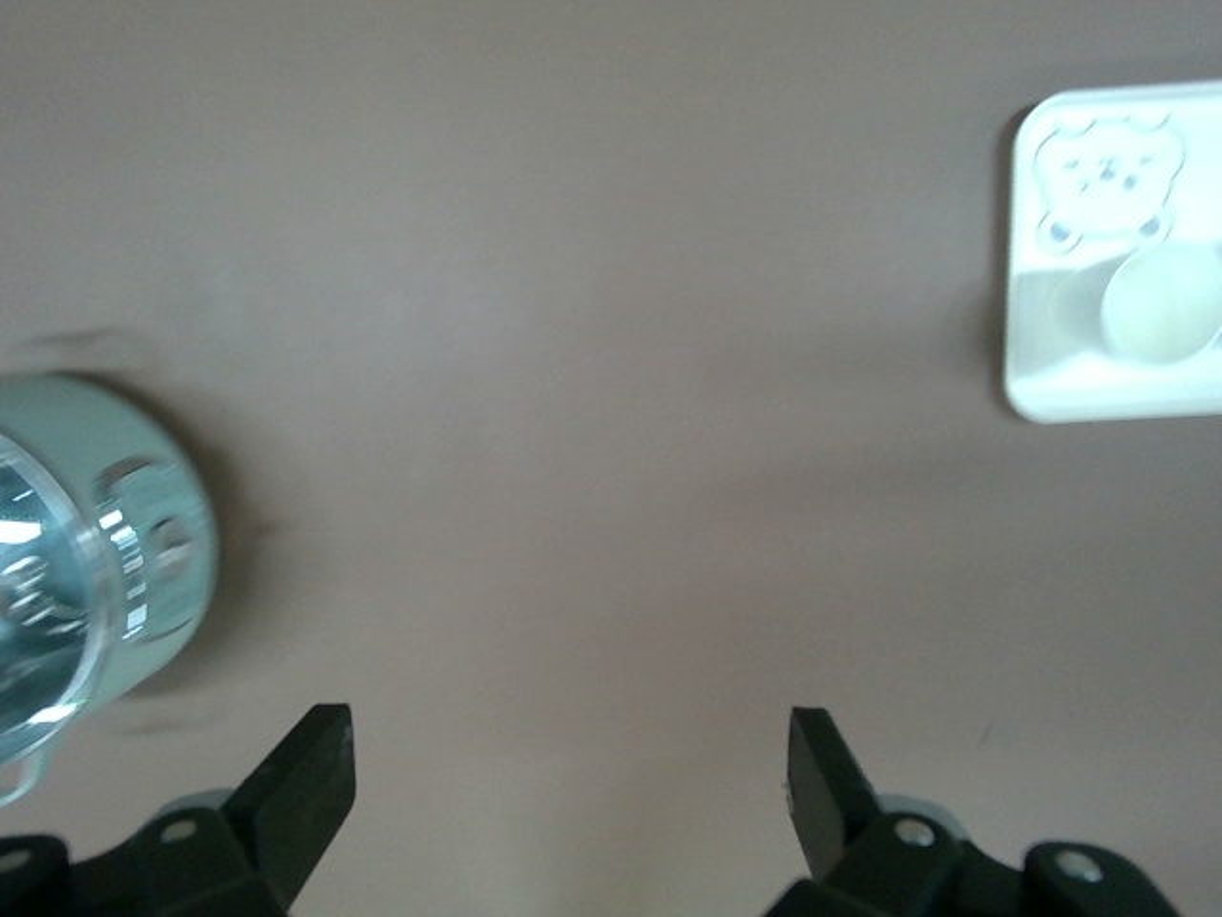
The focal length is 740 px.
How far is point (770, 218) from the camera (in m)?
0.521
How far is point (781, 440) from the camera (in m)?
0.550
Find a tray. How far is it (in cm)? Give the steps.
Pixel: (1068, 373)
Endpoints: (1112, 88), (1112, 419)
Apparent size = 419 - 88 = 331 px
True size ≈ 22.6 cm
Distance from the camera = focal length × true size / apparent size = 740 × 22.6 / 331 = 50.5 cm
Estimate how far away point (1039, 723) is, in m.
0.588
